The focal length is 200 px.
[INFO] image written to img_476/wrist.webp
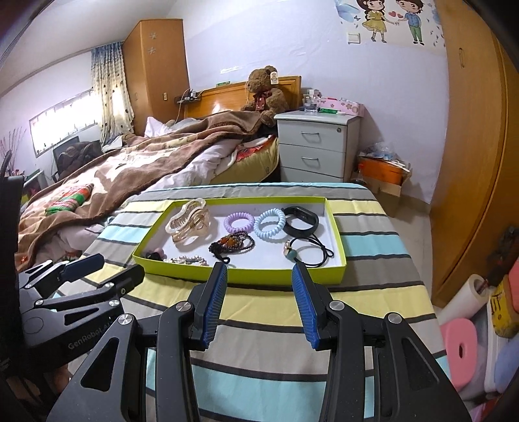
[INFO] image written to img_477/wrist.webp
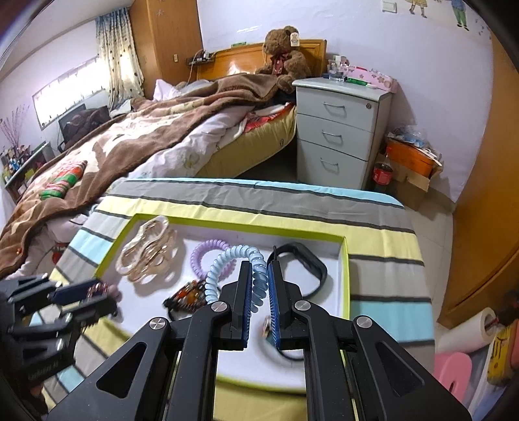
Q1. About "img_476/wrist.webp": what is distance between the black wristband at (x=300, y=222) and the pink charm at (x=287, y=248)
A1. 0.077 m

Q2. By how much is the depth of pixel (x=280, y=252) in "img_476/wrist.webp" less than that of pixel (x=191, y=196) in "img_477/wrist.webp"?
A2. 0.045 m

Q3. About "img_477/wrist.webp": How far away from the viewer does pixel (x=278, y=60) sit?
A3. 0.839 m

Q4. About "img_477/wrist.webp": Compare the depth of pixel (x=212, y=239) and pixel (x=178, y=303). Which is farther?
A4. pixel (x=212, y=239)

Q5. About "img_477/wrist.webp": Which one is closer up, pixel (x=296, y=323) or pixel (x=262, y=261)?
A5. pixel (x=296, y=323)

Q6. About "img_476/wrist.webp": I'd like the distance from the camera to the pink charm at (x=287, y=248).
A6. 0.250 m

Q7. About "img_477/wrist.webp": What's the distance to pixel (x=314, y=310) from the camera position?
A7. 0.075 m

